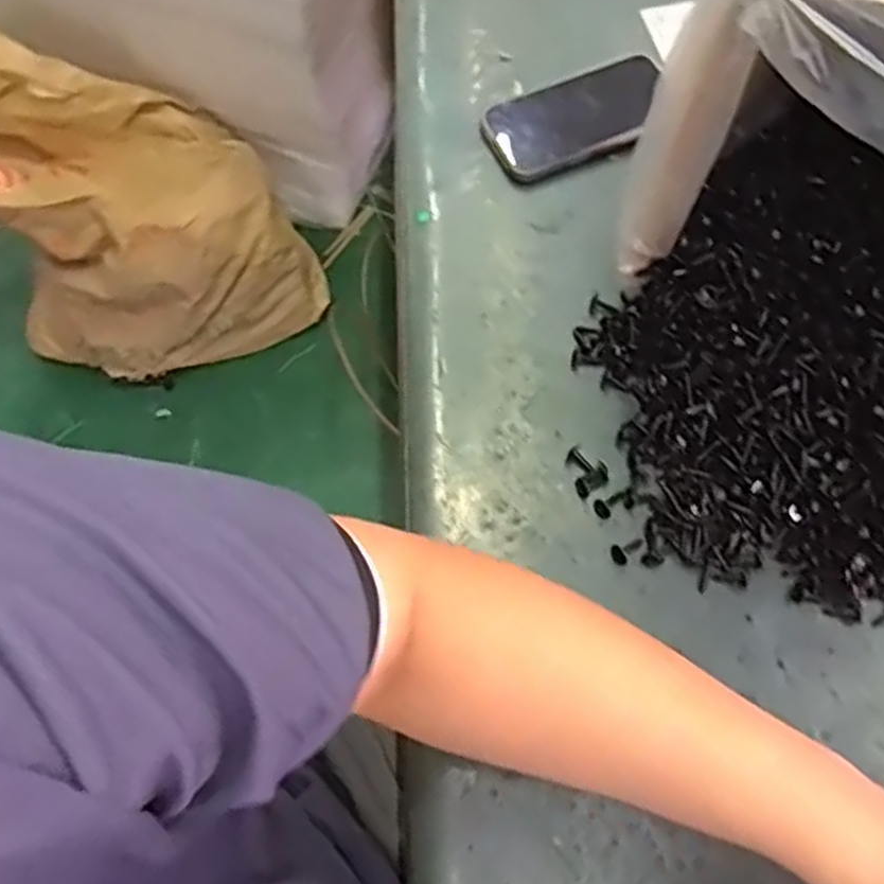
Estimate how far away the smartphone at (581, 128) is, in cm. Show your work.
Edges: (482, 138), (659, 75)
Physical size across the view: about 14.7 cm
Apparent size = sqrt((659 - 482)^2 + (138 - 75)^2) = 188 px
Focal length: about 810 px
Depth = focal length * physical size / apparent size = 810 * 14.7 / 188 = 63.3 cm
